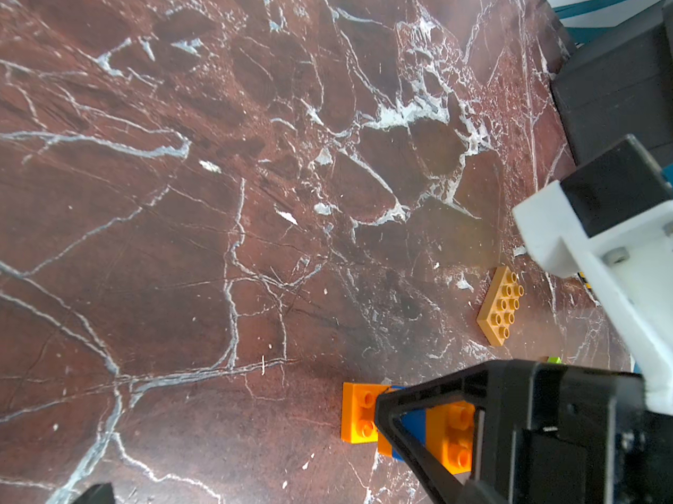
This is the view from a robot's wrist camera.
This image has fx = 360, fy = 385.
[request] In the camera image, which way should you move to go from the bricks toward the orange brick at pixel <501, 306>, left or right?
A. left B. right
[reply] B
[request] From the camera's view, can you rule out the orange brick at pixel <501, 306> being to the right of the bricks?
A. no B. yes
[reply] A
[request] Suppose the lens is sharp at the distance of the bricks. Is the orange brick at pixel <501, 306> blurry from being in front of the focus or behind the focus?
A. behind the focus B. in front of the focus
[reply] A
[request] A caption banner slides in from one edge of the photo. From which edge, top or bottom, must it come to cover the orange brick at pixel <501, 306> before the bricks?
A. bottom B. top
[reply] B
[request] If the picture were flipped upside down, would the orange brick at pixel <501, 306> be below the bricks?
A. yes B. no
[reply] A
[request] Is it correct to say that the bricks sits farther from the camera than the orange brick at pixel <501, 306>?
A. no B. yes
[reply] A
